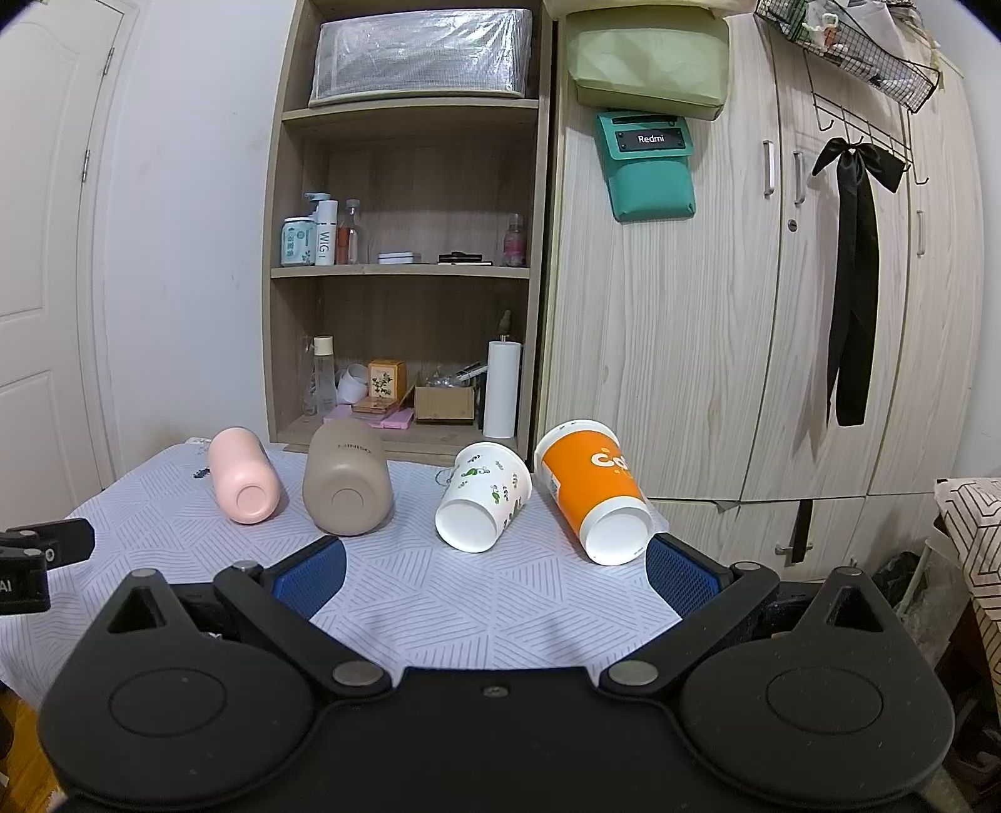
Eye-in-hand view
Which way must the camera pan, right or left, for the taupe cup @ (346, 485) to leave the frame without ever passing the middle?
Right
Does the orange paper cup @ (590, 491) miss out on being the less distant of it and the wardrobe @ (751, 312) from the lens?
No
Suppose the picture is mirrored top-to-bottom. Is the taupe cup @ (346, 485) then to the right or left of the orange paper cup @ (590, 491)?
Left
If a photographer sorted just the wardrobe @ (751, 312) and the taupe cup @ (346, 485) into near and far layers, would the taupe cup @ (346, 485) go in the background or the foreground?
The foreground
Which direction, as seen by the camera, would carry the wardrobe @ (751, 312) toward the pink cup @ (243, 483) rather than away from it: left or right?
Left
